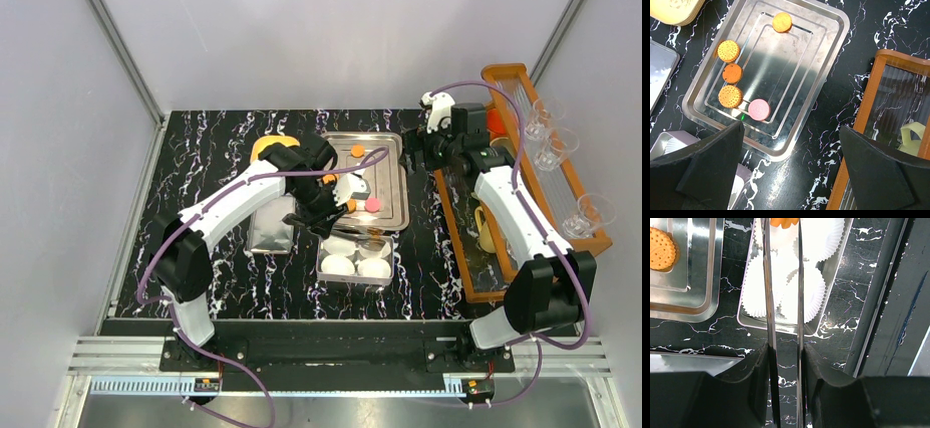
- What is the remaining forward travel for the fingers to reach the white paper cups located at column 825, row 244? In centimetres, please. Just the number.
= 15.8
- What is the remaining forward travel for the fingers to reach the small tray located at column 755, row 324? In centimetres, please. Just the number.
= 6.9
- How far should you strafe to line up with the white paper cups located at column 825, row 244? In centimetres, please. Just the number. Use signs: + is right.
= 4.9
